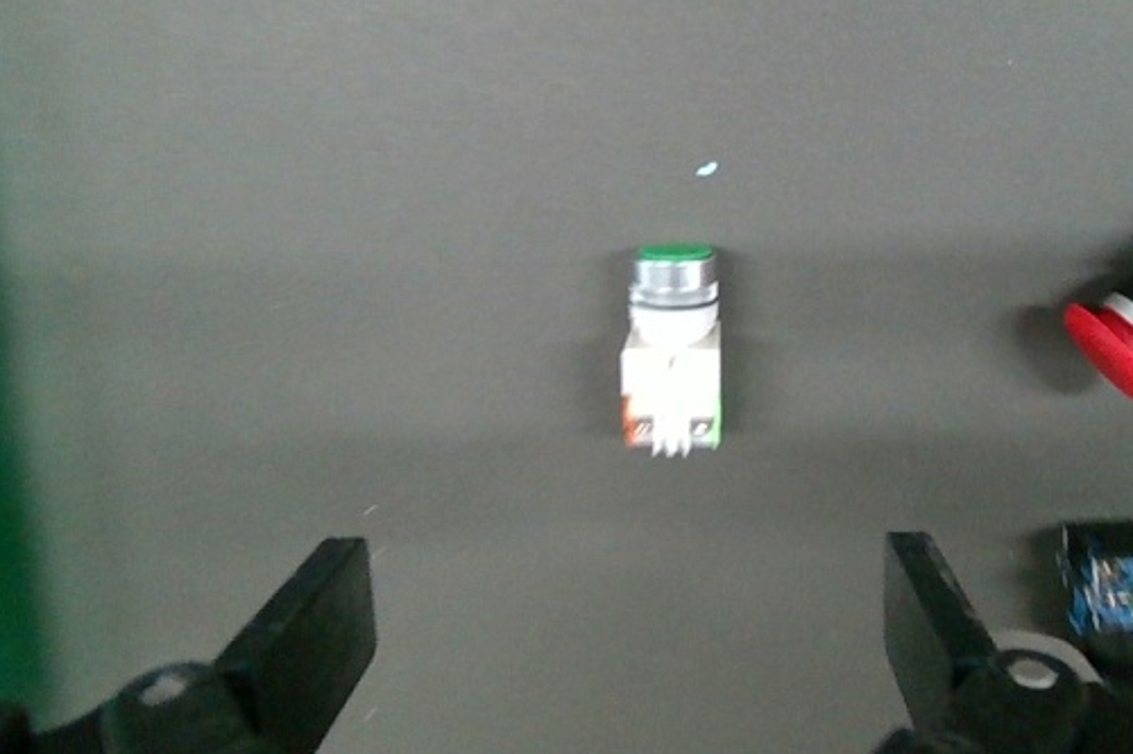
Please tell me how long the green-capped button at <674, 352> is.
Around 6.5 cm
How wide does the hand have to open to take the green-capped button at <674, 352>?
Around 3.0 cm
